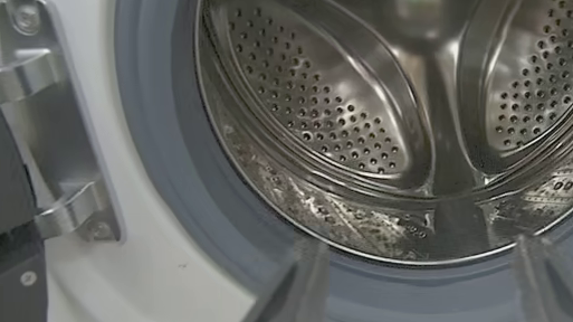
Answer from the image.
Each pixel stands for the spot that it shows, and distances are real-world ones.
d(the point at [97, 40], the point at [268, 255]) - 153 mm
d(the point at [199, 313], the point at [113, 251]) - 67 mm
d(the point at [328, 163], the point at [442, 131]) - 158 mm
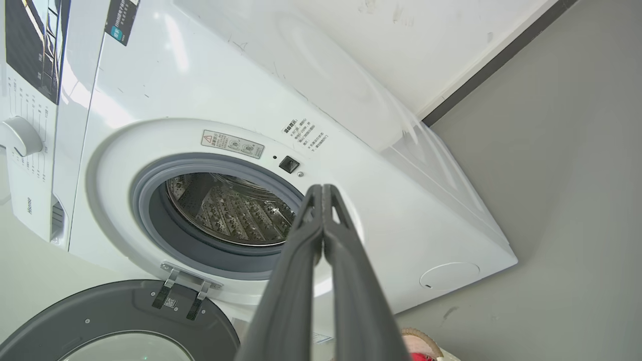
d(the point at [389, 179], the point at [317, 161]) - 102 mm
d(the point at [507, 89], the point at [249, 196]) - 867 mm
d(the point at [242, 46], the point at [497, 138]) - 689 mm
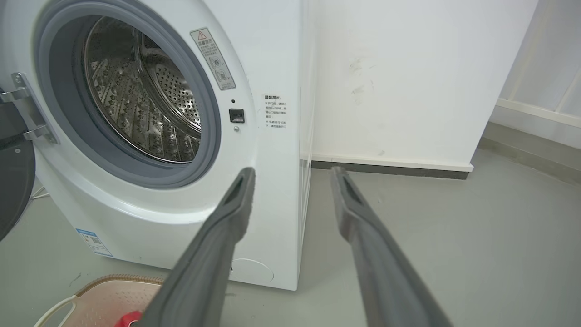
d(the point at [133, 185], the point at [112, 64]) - 328 mm
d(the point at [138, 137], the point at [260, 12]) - 575 mm
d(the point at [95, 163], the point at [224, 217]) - 523 mm
